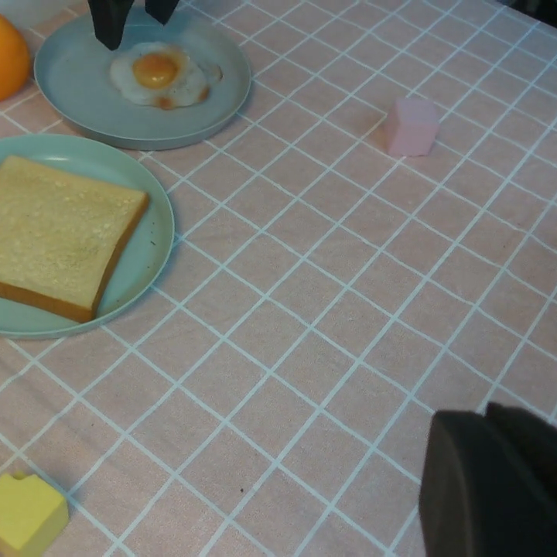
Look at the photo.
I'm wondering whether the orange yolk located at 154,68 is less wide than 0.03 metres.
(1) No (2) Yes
(1)
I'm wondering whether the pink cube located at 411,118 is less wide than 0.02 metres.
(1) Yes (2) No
(2)
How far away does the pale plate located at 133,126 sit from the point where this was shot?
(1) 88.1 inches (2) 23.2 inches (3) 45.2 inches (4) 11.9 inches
(2)
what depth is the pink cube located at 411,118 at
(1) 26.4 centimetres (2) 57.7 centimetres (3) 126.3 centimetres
(2)
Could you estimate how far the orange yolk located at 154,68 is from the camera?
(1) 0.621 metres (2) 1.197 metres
(1)
